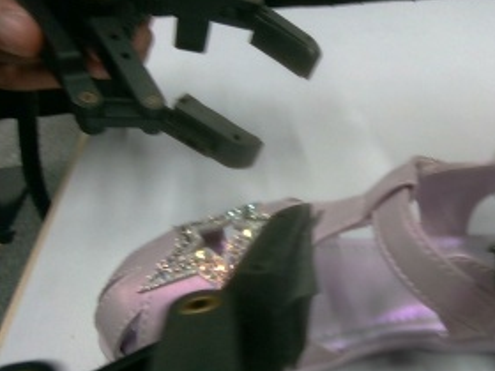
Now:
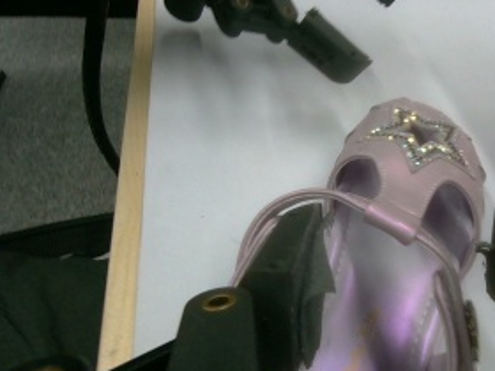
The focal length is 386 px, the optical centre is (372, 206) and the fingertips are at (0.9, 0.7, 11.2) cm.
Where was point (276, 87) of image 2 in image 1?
[190, 176]
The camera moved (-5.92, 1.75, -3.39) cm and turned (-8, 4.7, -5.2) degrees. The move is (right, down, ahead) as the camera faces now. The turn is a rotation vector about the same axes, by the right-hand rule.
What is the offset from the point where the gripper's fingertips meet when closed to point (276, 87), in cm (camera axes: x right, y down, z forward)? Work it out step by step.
Match in image 1: (190, 176)
Lens distortion: small
Without the rotation = (190, 176) rotated by (8, -4.7, 5.2) degrees = (151, 99)
Disparity in x = 151 - 276 = -125 px
Pixels from centre = 151 - 372 = -221 px
Depth = (focal length × move right - pixels from centre × move ahead) / disparity = (386 × (-5.92) - (-221) × (-3.39)) / (-125) = (-2285.12 - 749.19) / (-125) = -3034.31 / (-125) = 24.3 cm
Right of the camera = (x - centre x) × depth / focal length = (276 - 372) × 24.3 / 386 = -6.0 cm
Down from the camera = (y - centre y) × depth / focal length = (87 - 206) × 24.3 / 386 = -7.5 cm
From the fingertips = (right, down, depth) - fingertips = (-6.0, -7.5, 24.3) - (0.9, 0.7, 11.2) = (-6.9, -8.2, 13.1) cm
Between the fingers? no
